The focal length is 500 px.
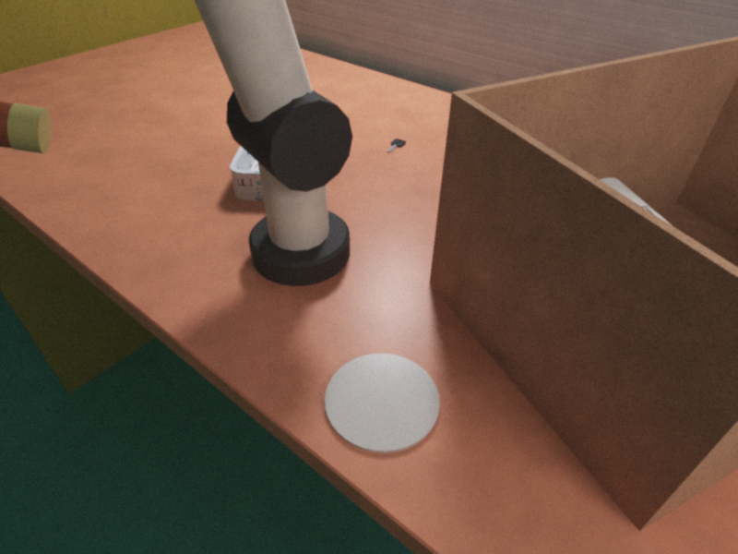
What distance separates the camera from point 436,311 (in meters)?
0.54

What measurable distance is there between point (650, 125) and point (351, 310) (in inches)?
15.49

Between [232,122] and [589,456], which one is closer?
[589,456]

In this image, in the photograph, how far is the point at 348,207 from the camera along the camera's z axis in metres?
0.69

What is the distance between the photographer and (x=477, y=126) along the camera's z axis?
0.41m

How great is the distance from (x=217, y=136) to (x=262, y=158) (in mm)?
425

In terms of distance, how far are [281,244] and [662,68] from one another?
438 millimetres

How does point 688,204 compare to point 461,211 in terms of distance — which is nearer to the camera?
point 461,211

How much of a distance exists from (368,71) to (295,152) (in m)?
0.69

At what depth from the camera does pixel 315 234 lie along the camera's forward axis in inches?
21.90

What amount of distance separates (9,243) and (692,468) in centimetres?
140.2

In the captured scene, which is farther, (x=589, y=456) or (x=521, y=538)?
(x=589, y=456)

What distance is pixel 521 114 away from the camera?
0.47m

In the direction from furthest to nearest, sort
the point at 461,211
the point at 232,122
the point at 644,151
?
the point at 644,151 > the point at 232,122 > the point at 461,211

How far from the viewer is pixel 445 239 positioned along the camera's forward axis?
0.51 meters

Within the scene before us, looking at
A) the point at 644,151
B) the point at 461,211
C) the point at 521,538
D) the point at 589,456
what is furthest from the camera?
the point at 644,151

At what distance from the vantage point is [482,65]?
0.95 metres

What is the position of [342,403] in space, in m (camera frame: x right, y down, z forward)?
(-0.023, 0.113, 0.447)

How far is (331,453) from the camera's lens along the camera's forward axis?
416mm

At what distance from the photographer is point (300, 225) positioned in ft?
1.77

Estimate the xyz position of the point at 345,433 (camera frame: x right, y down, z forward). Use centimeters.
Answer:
(-2.0, 13.2, 42.5)

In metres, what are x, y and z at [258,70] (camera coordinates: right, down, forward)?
(-0.092, -0.172, 0.418)

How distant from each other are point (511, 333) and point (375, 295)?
165mm
